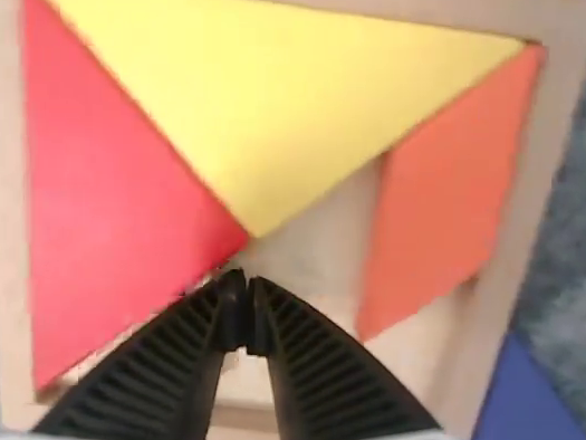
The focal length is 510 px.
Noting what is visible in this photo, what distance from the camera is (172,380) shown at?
0.09 m

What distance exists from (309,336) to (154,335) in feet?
0.10

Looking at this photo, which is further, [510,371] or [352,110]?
[510,371]

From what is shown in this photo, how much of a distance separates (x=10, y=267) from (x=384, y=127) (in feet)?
0.30

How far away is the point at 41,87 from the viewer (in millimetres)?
101

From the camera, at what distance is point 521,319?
0.13 meters

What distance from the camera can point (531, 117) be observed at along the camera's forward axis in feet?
0.35

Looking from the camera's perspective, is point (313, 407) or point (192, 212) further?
point (192, 212)

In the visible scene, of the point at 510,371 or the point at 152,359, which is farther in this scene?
the point at 510,371

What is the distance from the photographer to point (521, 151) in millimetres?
110

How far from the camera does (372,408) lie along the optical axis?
8.7 centimetres

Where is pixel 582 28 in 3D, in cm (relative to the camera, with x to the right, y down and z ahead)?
(5.7, -3.8, 10.2)

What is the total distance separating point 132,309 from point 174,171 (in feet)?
0.12

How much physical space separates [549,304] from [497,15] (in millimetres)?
72

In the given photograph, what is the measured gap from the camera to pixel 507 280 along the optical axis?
0.398 feet

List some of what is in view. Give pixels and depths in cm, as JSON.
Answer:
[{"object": "large red triangle", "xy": [102, 208], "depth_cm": 11.0}, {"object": "large yellow triangle", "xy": [265, 85], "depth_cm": 10.1}, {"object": "orange parallelogram", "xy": [442, 185], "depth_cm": 11.2}]

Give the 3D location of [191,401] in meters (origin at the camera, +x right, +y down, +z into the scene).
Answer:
(-0.017, 0.031, 0.088)

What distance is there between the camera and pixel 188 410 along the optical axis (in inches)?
3.39
